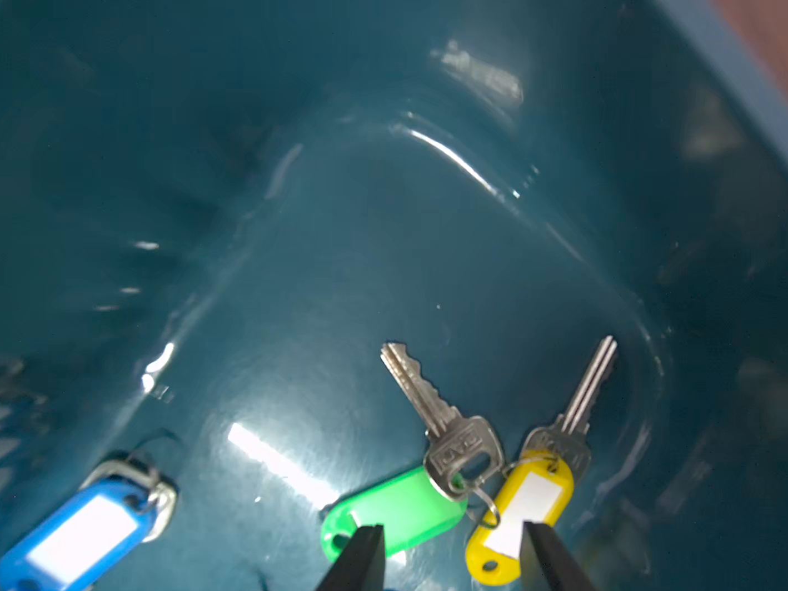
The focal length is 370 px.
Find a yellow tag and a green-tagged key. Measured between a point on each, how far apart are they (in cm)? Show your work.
Yellow tag: pixel (534, 496), depth ≈ 12.7 cm
Green-tagged key: pixel (415, 515), depth ≈ 12.5 cm
Difference in the image plane ≈ 4.0 cm
Depth difference = 12.7 - 12.5 = 0.2 cm
Straight-line distance = √(difference in the image plane² + depth difference²) = √(4.0² + 0.2²) = 4.0 cm
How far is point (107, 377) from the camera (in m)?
0.101
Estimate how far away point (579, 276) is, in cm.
12.1
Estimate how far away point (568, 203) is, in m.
0.105
